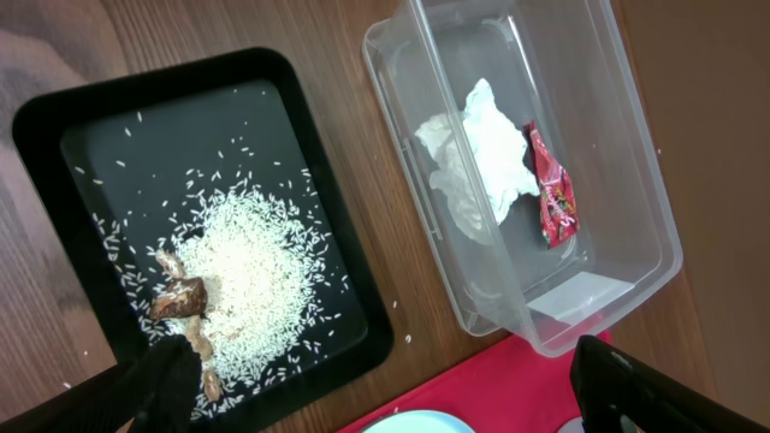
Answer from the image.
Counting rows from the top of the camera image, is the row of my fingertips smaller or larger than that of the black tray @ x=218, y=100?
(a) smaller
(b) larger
(b) larger
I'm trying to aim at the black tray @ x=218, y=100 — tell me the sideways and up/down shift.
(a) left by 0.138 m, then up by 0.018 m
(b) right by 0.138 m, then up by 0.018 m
(a) left by 0.138 m, then up by 0.018 m
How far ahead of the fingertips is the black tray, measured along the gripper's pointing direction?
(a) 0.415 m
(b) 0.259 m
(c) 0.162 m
(b) 0.259 m
